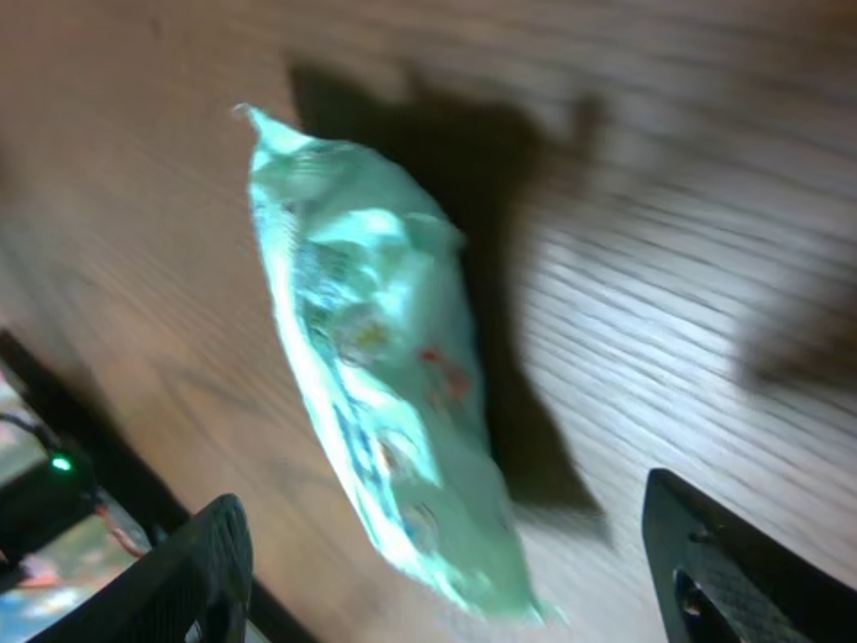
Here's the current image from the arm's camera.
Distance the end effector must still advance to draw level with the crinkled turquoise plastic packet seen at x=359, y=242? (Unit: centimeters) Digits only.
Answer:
4
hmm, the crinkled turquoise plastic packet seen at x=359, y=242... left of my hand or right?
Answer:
left
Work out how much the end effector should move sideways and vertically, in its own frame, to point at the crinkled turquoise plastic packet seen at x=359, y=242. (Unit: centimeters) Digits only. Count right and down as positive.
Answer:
[-1, -4]
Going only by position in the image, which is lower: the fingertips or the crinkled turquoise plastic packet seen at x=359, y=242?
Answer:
the fingertips
